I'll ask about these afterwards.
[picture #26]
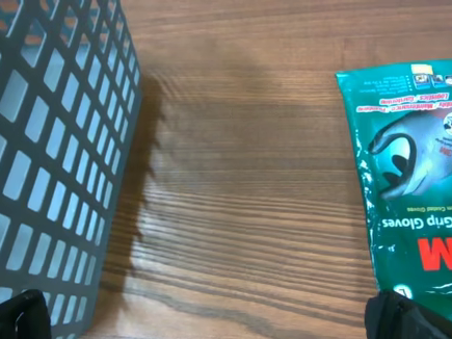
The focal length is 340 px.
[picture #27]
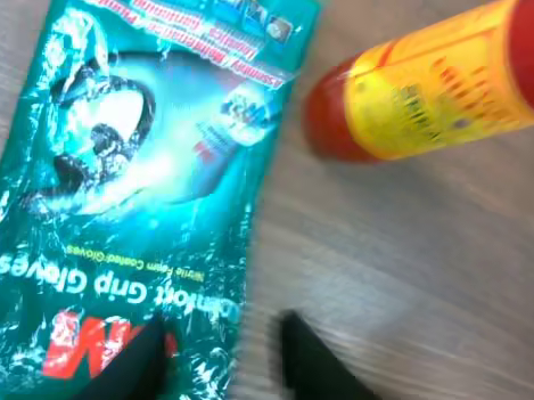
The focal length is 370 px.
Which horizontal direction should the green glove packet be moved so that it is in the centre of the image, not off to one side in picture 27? right
